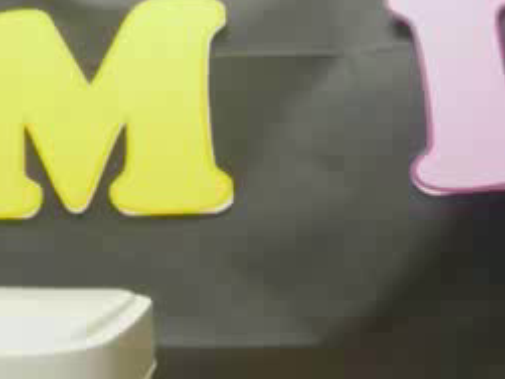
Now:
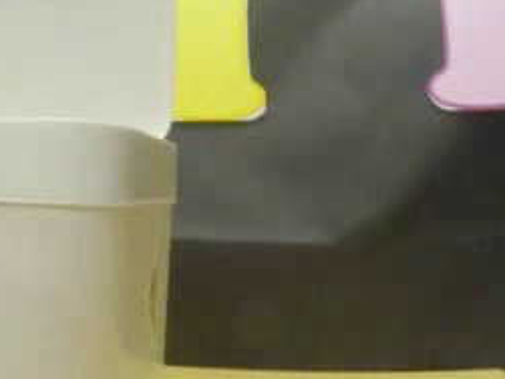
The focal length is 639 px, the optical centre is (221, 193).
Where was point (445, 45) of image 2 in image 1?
[428, 121]
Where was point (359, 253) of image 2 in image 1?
[343, 348]
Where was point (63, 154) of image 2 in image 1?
out of view
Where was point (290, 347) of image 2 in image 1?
out of view
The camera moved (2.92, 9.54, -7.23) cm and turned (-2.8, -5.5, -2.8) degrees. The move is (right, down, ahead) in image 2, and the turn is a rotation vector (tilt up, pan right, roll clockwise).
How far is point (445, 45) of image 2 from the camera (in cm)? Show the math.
Same point in image 1: (428, 121)
Lens distortion: too large to triangulate
Depth ≈ 76.6 cm
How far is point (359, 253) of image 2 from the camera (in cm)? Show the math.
Same point in image 1: (343, 348)
Lens distortion: too large to triangulate
Depth ≈ 79.2 cm
